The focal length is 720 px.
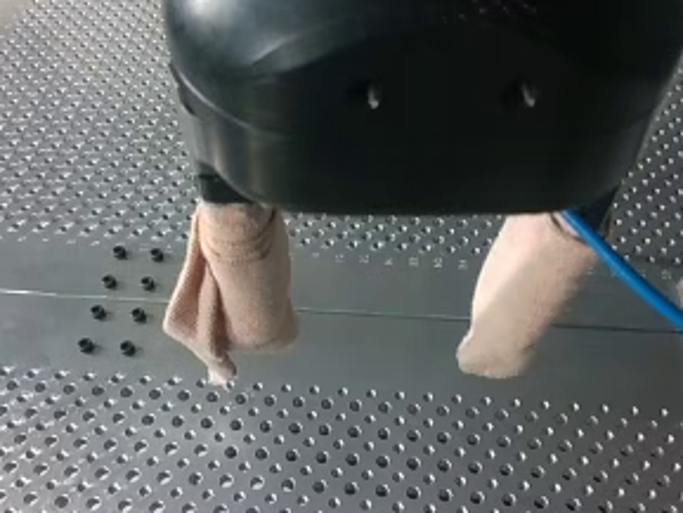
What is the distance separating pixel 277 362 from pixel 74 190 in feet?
0.841

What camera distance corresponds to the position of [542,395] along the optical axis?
0.498 meters

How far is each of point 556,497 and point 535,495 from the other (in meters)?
0.013

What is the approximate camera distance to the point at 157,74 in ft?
2.426

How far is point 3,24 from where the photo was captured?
0.795 meters

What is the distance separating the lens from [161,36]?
784mm

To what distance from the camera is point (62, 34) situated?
2.574 feet

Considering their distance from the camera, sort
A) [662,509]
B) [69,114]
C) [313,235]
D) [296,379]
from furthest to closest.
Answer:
1. [69,114]
2. [313,235]
3. [296,379]
4. [662,509]

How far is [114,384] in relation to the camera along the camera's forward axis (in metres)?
0.503

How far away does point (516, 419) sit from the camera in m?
0.486

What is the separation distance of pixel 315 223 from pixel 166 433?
0.217 metres

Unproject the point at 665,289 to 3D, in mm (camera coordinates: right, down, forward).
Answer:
(253, 26, 560)

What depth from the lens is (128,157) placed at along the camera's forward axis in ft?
2.161

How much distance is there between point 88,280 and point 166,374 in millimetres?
113

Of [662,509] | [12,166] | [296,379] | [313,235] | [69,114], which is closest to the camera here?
[662,509]

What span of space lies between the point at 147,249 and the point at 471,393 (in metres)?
0.282

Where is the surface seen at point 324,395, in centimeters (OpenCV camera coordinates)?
(-1.2, 9.7, 49.7)

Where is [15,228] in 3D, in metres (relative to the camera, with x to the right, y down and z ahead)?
(-0.270, -0.023, 0.599)

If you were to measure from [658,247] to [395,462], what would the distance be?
29.3cm

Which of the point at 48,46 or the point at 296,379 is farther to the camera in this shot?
the point at 48,46

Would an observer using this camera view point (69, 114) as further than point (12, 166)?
Yes

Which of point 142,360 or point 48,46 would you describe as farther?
point 48,46

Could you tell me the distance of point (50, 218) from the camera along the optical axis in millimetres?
608
